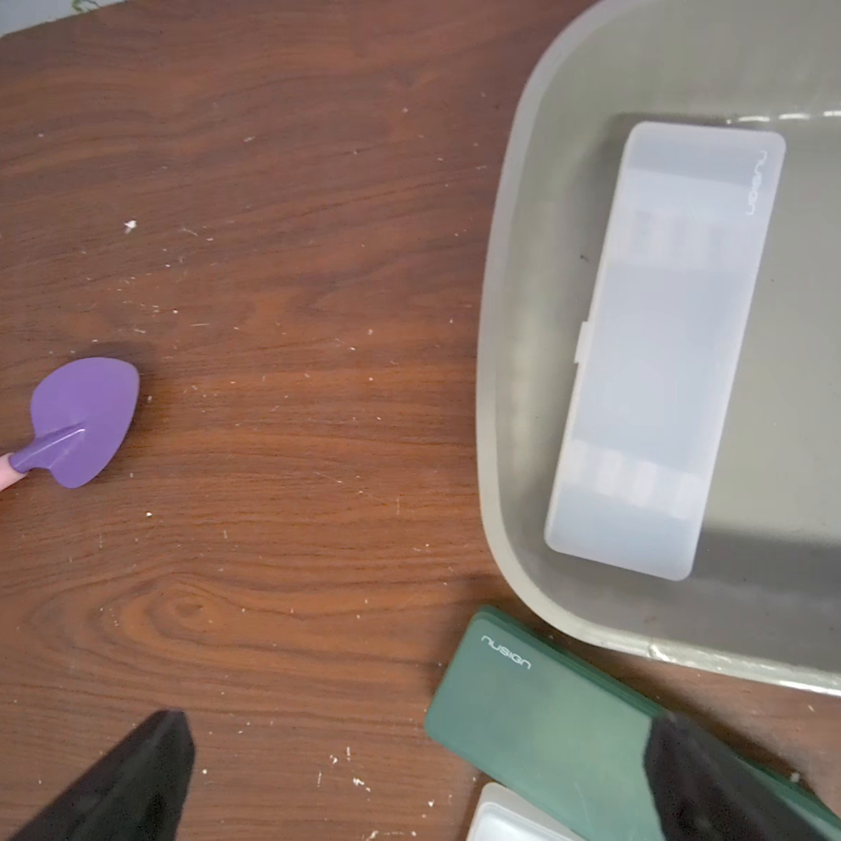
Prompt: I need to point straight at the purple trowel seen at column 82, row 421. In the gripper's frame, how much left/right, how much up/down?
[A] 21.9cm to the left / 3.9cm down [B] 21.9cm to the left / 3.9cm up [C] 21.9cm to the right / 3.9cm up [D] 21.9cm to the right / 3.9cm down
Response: [A]

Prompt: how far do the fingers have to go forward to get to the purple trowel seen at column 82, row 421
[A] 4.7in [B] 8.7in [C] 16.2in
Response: [B]

